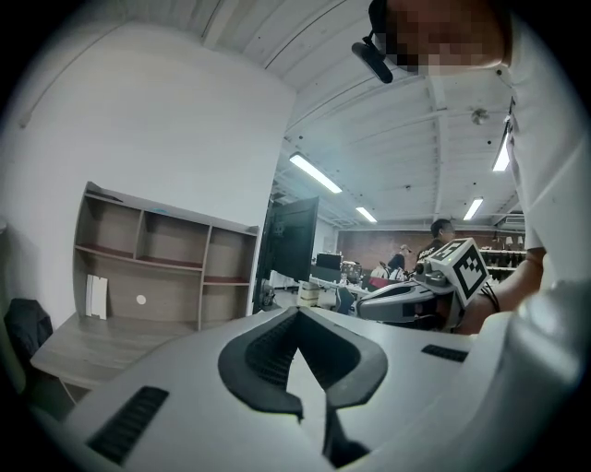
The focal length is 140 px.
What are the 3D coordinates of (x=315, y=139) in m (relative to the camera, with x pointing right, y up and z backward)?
(0.313, 1.473, -1.842)

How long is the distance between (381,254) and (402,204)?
6.468 ft

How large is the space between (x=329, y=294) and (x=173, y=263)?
4.534 m

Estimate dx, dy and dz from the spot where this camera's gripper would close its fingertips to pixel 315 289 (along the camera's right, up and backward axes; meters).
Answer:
(0.478, -1.196, -3.019)

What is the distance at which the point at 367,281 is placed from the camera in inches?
79.57

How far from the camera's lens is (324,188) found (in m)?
3.285

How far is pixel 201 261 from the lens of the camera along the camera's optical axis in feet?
2.215

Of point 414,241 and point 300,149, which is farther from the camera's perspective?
point 414,241

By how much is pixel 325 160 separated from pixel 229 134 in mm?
1971

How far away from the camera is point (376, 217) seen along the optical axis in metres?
4.292

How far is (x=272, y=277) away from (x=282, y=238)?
10.116ft

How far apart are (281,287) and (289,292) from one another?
1.134ft

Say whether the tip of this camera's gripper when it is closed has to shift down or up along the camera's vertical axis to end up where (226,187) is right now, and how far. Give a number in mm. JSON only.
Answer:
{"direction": "up", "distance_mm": 347}

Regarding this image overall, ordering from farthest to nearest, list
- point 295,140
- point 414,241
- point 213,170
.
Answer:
point 414,241 > point 295,140 > point 213,170

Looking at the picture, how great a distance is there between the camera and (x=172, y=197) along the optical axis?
0.562 meters

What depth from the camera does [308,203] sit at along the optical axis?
46.42 inches

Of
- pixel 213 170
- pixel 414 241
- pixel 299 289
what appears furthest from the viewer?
pixel 414 241

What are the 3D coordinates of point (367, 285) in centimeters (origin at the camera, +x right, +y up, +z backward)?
(117.5, -79.0, -200.5)

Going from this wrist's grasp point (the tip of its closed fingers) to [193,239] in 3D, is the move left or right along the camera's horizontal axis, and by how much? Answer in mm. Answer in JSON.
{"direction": "left", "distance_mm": 550}

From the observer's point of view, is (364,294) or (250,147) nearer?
(250,147)

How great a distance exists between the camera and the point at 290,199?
397.5cm

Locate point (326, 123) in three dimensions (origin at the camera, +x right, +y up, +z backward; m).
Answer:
(0.417, 1.498, -1.502)

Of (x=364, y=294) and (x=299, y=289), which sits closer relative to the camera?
(x=364, y=294)

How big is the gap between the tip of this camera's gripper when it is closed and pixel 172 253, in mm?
788

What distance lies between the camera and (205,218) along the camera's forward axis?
0.678 m

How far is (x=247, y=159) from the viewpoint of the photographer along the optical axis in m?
0.834

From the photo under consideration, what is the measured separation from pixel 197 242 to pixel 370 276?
7.689 feet
